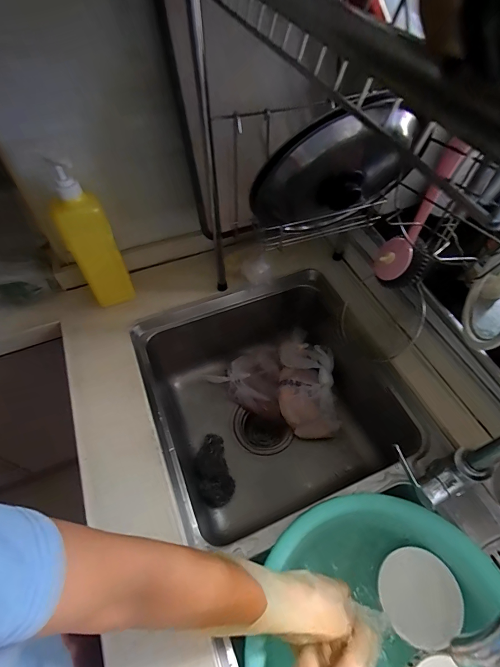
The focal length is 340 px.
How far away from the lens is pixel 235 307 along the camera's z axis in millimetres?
724

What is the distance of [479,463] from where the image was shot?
0.418 meters

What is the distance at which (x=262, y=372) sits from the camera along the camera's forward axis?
2.620 ft

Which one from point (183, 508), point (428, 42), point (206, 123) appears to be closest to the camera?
point (428, 42)

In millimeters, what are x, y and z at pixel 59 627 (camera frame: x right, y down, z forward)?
(-126, 194, 224)

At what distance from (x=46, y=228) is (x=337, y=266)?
0.559 m

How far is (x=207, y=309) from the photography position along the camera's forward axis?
698 mm

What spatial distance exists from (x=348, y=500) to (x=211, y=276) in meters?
0.463

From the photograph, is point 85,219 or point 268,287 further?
point 268,287

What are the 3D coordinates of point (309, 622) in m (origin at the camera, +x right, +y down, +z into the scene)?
(0.061, 0.298, 0.349)

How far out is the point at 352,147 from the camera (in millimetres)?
429

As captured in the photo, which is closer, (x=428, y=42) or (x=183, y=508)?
(x=428, y=42)

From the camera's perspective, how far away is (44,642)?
334mm

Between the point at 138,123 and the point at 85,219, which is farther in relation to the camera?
the point at 138,123

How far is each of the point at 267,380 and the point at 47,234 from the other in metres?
0.518

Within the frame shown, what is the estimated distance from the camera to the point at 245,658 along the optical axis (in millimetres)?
397

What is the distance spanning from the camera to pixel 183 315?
67.9cm

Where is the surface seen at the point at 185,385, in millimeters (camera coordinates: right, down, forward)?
(-148, 119, 780)

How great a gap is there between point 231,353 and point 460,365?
46.1cm

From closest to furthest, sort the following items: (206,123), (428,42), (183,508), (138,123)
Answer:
(428,42)
(206,123)
(183,508)
(138,123)

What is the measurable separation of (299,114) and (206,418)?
2.024ft

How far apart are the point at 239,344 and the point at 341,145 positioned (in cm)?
48.3

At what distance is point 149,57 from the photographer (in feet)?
1.671
